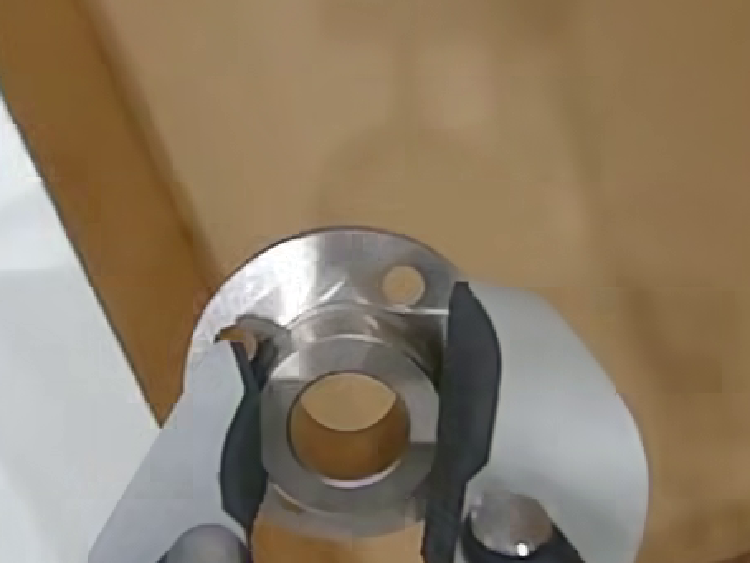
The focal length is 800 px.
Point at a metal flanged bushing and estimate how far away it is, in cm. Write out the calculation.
Position in the image: (327, 304)
Edge pixels: (295, 525), (335, 227)
Span in pixels = √((335 − 295)² + (525 − 227)²) = 301 px
Real span ≈ 4.9 cm
Depth = focal length × real span / span in pixels = 800 × 4.9 / 301 = 13.0 cm
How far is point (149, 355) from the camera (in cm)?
19.5
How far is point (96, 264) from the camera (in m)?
0.188
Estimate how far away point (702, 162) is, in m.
0.233
